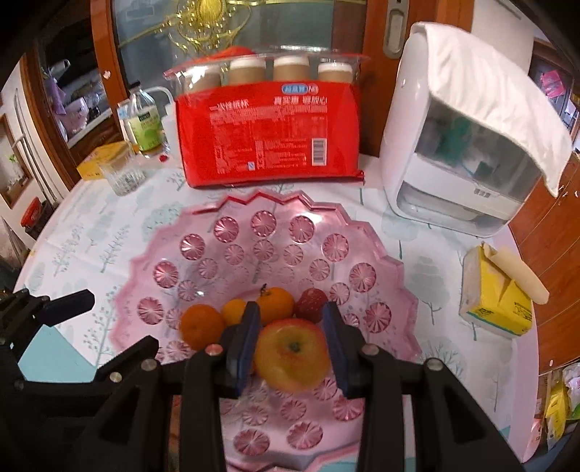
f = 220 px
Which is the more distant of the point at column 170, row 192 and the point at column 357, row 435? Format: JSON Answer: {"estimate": "point at column 170, row 192"}
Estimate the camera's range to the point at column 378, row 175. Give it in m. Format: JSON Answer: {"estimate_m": 0.37}
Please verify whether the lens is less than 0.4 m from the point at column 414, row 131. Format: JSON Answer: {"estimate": true}
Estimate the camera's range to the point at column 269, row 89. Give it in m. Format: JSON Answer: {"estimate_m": 0.24}
